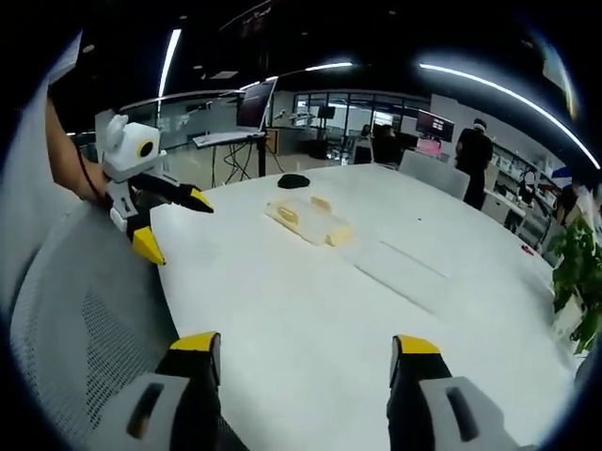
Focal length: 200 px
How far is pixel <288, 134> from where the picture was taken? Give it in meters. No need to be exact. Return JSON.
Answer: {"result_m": 4.28}
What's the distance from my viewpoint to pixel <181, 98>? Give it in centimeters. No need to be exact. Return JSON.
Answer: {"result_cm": 342}
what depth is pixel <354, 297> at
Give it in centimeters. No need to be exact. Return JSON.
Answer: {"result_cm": 26}
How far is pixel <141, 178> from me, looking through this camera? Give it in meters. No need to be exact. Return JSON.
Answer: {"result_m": 0.21}
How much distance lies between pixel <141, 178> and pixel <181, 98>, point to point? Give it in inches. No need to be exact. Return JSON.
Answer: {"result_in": 223}
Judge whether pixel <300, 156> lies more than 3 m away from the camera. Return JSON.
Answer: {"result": true}
